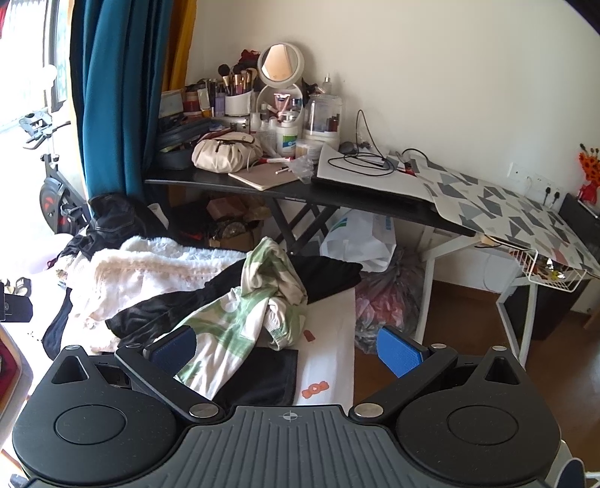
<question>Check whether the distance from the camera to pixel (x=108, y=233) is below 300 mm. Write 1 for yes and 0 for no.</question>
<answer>0</answer>
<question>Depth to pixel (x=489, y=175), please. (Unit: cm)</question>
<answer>108.9</answer>
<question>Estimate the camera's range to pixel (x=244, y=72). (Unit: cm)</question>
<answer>92.2</answer>
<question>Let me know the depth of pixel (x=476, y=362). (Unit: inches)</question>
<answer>2.9</answer>
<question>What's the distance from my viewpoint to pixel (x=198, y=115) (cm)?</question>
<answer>100.5</answer>
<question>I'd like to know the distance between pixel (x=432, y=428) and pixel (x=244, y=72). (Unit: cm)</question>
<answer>118.7</answer>
